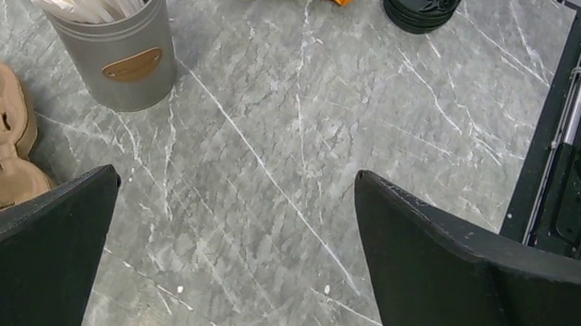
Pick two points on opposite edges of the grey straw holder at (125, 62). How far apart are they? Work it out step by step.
Real size ~ 9.9 cm
Edge pixels: (69, 54), (165, 0)
Size in the image = sqrt((165 - 69)**2 + (54 - 0)**2) = 110 px
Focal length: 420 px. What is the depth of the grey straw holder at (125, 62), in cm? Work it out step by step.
Distance = focal length * real size / size in the image = 420 * 9.9 / 110 = 37.8 cm
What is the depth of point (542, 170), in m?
0.48
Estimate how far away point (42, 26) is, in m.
0.50
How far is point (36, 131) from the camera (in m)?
0.40
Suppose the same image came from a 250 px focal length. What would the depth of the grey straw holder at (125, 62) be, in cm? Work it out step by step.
Distance = focal length * real size / size in the image = 250 * 9.9 / 110 = 22.5 cm
